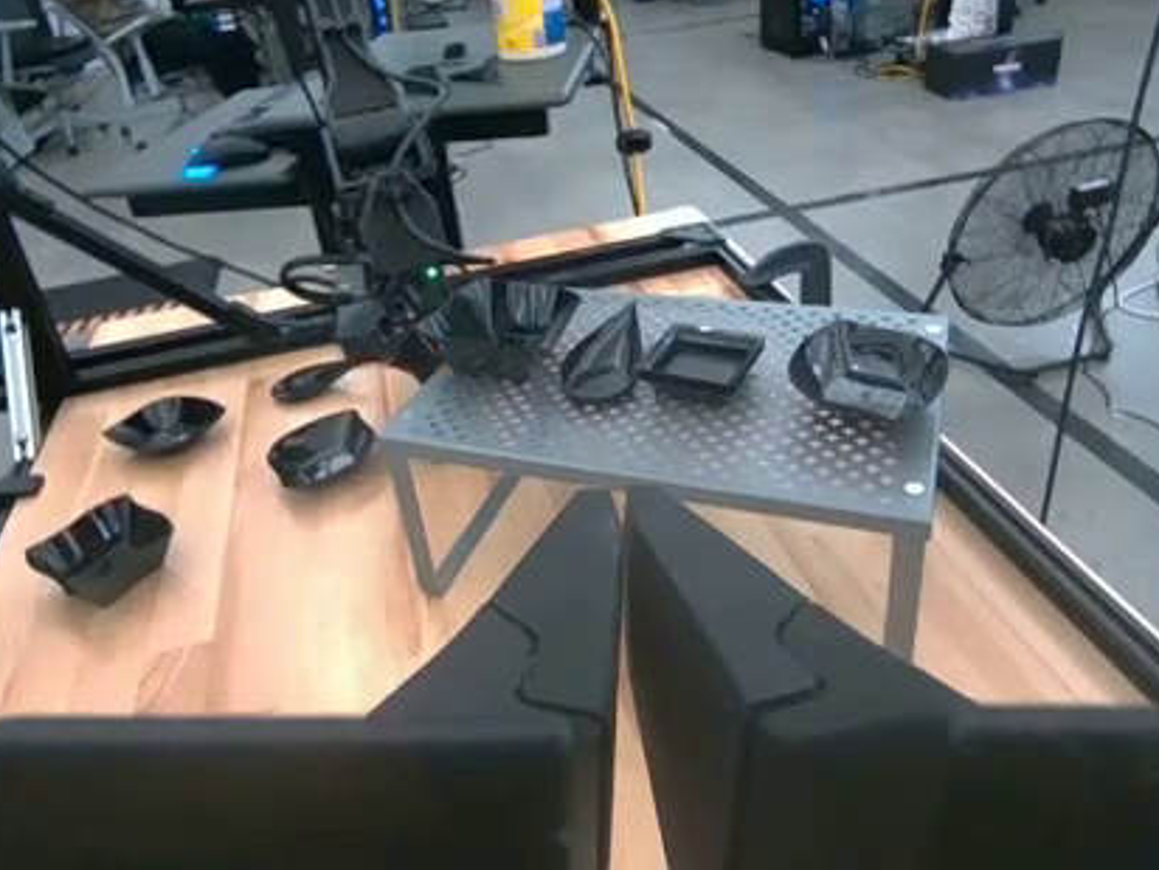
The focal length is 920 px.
Operator: teleop here, will the square black mini plate located at 701,358 fit between the pads at 1 inch open?
Robot: No
Operator: Along the viewing direction, how far away is the square black mini plate located at 701,358 in inches?
Robot: The square black mini plate located at 701,358 appears at a camera distance of 22.3 inches.
